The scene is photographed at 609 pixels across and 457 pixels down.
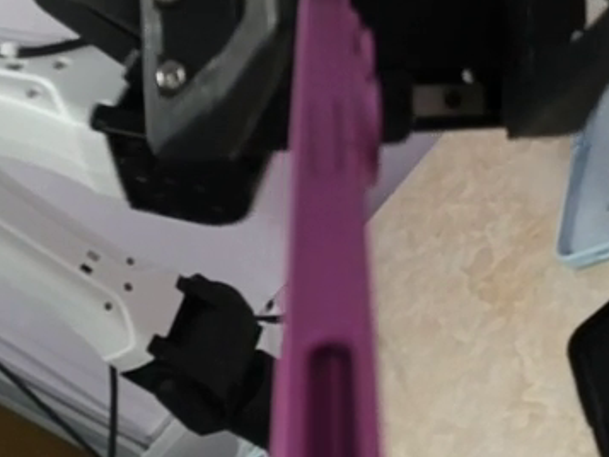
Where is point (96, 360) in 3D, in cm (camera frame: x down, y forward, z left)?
(13.3, 85.5, 20.7)

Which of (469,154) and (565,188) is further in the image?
(469,154)

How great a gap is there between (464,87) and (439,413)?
0.324 meters

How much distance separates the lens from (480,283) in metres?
0.568

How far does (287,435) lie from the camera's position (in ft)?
0.202

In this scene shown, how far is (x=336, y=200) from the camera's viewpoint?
0.084 meters

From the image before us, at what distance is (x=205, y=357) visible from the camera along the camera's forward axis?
0.571m

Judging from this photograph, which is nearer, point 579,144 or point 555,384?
point 555,384

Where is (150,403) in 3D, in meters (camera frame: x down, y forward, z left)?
(0.180, 0.881, 0.157)

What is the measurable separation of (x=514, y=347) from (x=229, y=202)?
0.744ft

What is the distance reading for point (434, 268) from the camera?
0.628 meters

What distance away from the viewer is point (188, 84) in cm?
18.7

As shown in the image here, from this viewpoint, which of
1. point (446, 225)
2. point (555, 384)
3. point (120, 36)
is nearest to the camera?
point (120, 36)

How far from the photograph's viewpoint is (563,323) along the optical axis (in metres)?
0.476

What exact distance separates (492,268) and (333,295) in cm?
50.7

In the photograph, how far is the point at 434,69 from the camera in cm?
24.2

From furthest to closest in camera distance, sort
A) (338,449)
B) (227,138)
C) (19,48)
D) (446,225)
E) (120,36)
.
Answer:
(446,225), (19,48), (120,36), (227,138), (338,449)

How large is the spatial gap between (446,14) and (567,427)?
26.8cm

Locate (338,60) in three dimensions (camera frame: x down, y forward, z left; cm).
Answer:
(-2.1, 10.7, -0.4)

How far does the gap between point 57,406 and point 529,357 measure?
1.791ft

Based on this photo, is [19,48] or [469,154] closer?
[19,48]

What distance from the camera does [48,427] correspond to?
0.850 m

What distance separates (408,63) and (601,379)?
0.817 feet
